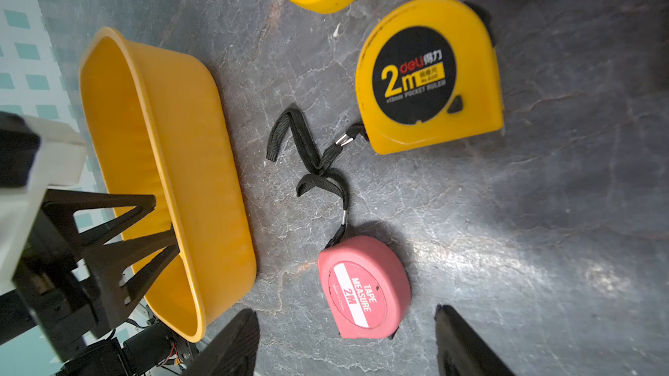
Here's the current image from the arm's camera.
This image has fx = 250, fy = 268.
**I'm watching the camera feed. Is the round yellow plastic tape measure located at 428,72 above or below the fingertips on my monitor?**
In the camera image, the round yellow plastic tape measure located at 428,72 is above the fingertips.

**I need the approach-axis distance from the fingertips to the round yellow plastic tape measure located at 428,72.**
The remaining forward travel before the fingers are even with the round yellow plastic tape measure located at 428,72 is 4.6 cm.

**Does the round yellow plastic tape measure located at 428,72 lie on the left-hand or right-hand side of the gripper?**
With respect to the fingers, the round yellow plastic tape measure located at 428,72 is located on the right.

